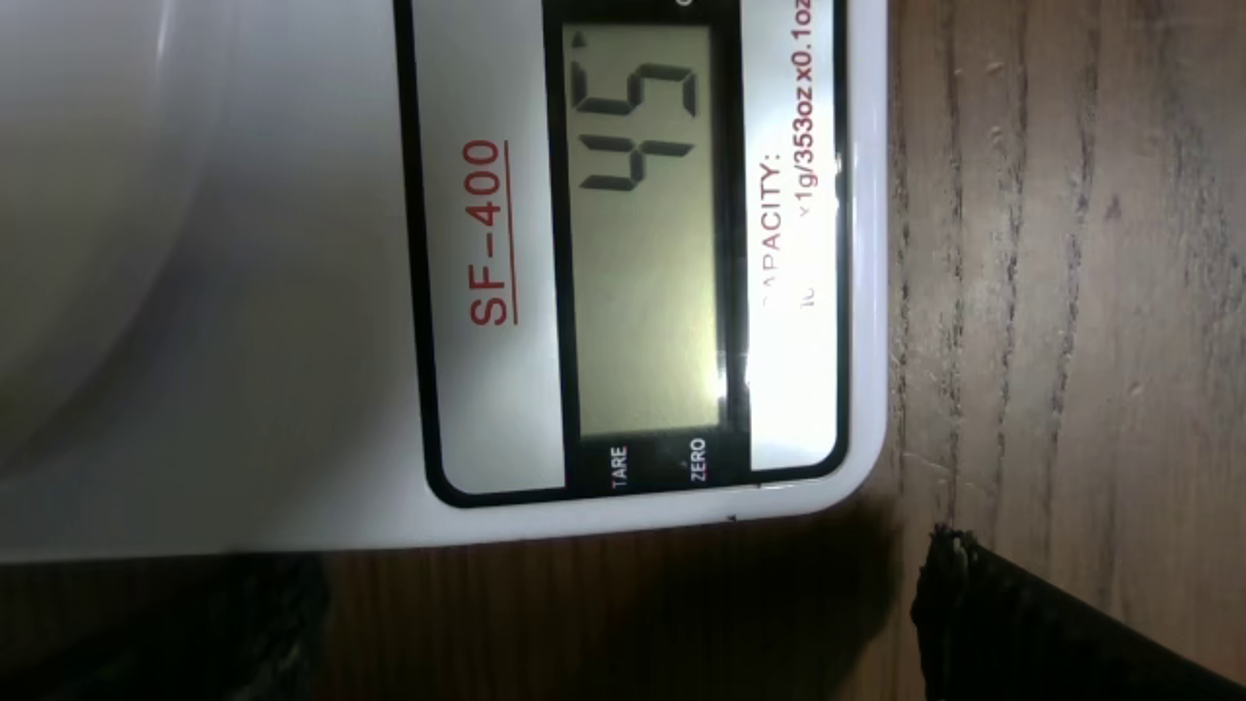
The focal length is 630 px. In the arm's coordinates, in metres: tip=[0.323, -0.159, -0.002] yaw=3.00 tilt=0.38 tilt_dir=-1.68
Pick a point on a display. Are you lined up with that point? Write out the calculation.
Display: pixel (653, 254)
Spot straight below the gripper: (621, 549)
Error right in the image ~ 0.003 m
Error up in the image ~ 0.048 m
Image right, in the arm's axes = (cos(yaw), sin(yaw)) = (cos(3.00), sin(3.00)) = (-0.990, 0.141)
Image up, in the arm's axes = (-sin(yaw), cos(yaw)) = (-0.141, -0.990)
Move = error right * image right + error up * image up = 0.003 * (-0.990, 0.141) + 0.048 * (-0.141, -0.990) = (-0.010, -0.047) m
Target = tip + move = (0.323, -0.159) + (-0.010, -0.047) = (0.313, -0.206) m
Length of the move = sqrt((-0.010)**2 + (-0.047)**2) = 0.048 m
Lined up (within 0.02 m)? 0.048 >= 0.02, so no
